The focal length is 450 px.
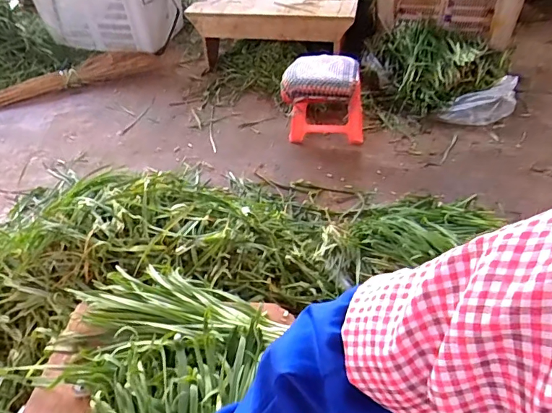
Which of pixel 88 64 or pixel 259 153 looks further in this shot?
pixel 88 64

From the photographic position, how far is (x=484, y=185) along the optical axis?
130.7cm

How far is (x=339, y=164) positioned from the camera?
1.465m

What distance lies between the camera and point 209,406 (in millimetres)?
532

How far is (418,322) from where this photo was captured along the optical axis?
0.906ft

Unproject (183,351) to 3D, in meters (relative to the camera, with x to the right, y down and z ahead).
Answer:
(-0.127, 0.199, 0.615)

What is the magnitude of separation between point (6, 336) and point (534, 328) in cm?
103.4

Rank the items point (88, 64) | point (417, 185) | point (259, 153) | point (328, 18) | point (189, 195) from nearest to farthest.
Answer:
point (189, 195), point (417, 185), point (259, 153), point (328, 18), point (88, 64)

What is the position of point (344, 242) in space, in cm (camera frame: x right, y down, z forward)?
(16.5, 8.8, 108.1)

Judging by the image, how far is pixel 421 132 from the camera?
154.4 centimetres

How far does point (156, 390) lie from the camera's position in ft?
1.946

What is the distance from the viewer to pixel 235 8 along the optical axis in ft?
6.232

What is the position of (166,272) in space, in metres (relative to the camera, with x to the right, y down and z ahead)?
(-0.198, 0.120, 0.811)

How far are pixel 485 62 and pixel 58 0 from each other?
1.870 metres

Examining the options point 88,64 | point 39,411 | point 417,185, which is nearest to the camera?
point 39,411

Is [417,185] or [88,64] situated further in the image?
[88,64]

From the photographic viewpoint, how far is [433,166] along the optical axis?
1.399 m

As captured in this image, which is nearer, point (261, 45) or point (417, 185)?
point (417, 185)

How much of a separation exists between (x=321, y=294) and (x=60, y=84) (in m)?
1.581

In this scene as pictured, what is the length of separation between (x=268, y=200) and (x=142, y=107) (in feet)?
2.718

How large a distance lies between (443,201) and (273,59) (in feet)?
3.341

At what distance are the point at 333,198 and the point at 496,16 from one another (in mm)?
1078

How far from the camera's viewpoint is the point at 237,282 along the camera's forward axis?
0.855 meters
